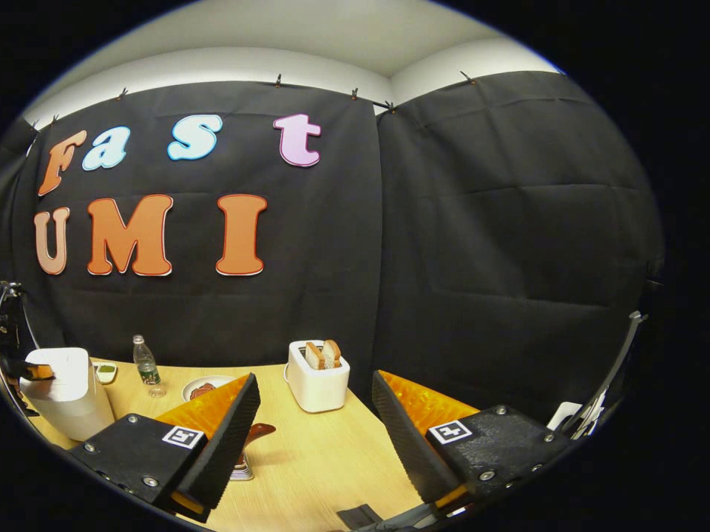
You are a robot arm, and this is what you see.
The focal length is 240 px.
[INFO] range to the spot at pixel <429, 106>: 29.7 inches
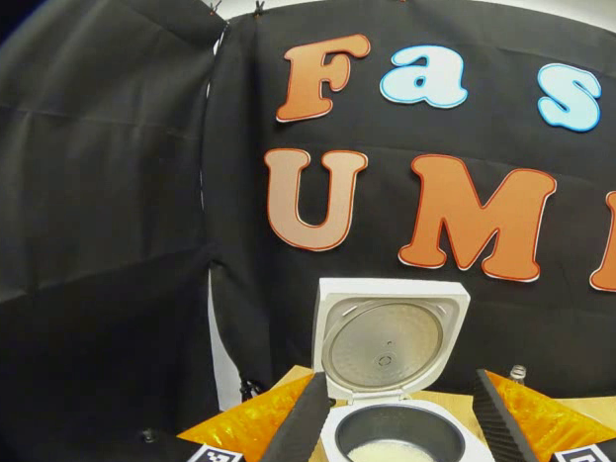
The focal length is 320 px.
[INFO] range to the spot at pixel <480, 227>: 24.9 inches
